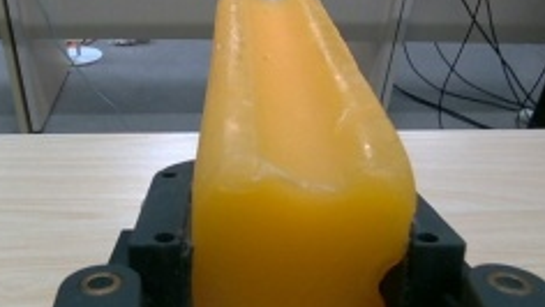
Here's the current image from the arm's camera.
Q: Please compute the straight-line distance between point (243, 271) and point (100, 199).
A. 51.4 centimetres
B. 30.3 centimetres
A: B
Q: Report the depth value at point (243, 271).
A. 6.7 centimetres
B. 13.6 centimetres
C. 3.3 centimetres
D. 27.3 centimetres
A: A
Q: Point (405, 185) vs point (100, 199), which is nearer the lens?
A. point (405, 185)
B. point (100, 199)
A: A
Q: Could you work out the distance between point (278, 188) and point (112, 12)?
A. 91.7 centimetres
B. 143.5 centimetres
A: B
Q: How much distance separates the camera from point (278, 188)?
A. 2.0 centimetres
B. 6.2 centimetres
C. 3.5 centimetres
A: B
